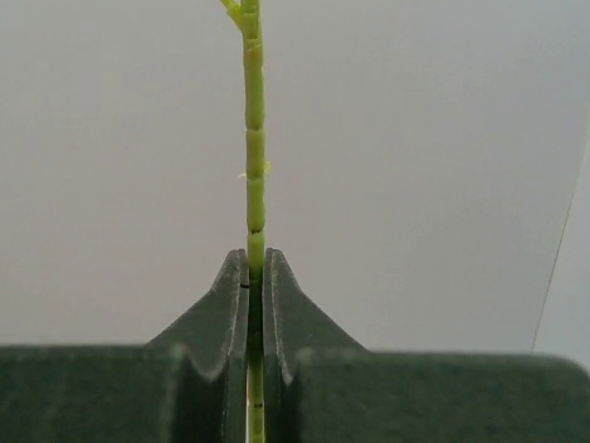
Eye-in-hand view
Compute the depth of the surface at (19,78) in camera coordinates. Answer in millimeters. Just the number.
455

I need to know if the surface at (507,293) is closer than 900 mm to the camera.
yes

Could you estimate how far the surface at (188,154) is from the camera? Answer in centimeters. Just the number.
50.2

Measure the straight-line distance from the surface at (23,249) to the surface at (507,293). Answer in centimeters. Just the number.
54.4

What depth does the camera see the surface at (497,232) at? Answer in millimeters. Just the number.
565

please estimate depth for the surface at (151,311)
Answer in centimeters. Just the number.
54.3

